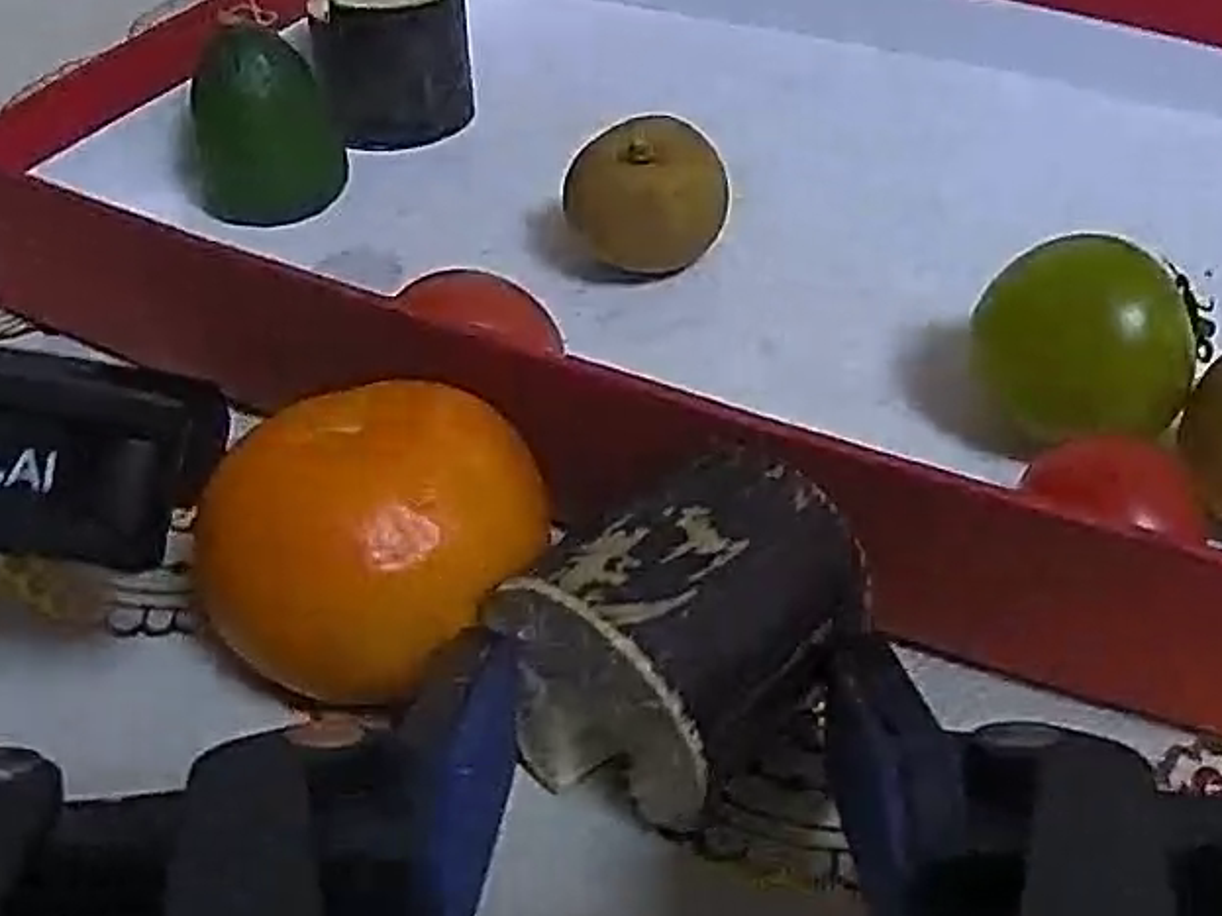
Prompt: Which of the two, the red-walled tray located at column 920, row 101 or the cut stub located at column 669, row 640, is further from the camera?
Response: The red-walled tray.

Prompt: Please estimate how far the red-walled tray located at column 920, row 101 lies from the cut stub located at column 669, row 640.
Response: 21.1 cm.

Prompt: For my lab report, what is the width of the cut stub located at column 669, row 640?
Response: 2.8 cm.

